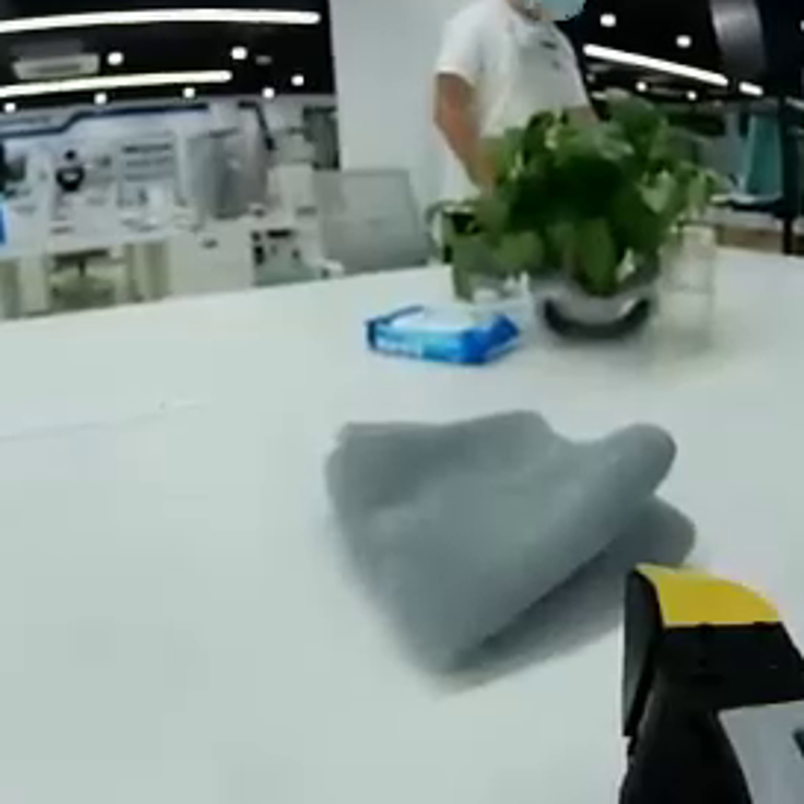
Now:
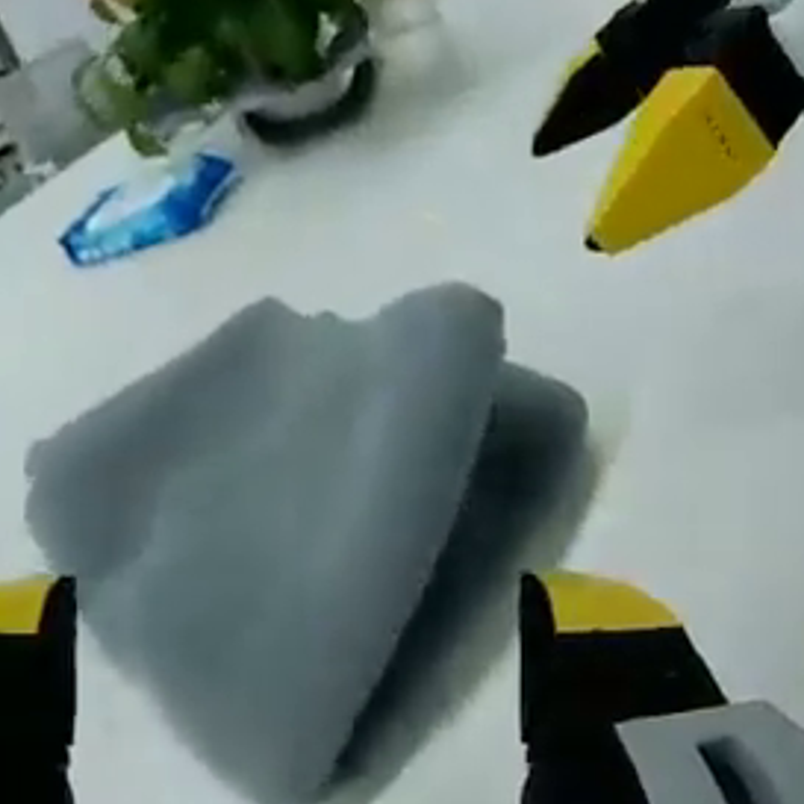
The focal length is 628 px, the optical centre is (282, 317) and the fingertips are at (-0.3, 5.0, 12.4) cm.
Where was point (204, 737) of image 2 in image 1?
[403, 613]
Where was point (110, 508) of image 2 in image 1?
[394, 476]
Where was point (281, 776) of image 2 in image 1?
[436, 649]
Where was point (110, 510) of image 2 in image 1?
[394, 478]
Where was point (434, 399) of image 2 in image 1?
[613, 489]
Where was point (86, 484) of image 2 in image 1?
[383, 457]
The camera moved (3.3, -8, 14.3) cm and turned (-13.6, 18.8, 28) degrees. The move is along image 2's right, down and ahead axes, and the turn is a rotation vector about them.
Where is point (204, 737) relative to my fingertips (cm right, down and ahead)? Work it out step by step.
In image 1: (403, 613)
Lens distortion: too large to triangulate
Depth ≈ 15.8 cm
Right of the camera ≈ -2.4 cm
Down from the camera ≈ 12.7 cm
Offset = (right, down, depth) - fingertips = (-2.4, 12.7, 15.8) - (-0.3, 5.0, 12.4) = (-2.1, 7.7, 3.4) cm
Between the fingers? no
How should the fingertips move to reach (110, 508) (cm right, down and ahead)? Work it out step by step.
In image 1: (394, 476)
Lens distortion: small
Without the rotation = (394, 476) rotated by (13.6, -18.8, -28) degrees = (217, 308)
Disparity in y = 308 - 508 = -200 px
Pixels from centre = 308 - 317 = -9 px
Depth = (focal length * move down - pixels from centre * move ahead) / disparity = (628 * (-8) - (-9) * 14.3) / (-200) = (-5024 - (-128.7)) / (-200) = -4895.3 / (-200) = 24.5 cm
Right of the camera ≈ -7.1 cm
Down from the camera ≈ 7.9 cm
Offset = (right, down, depth) - fingertips = (-7.1, 7.9, 24.5) - (-0.3, 5.0, 12.4) = (-6.8, 2.9, 12.1) cm
Between the fingers? no
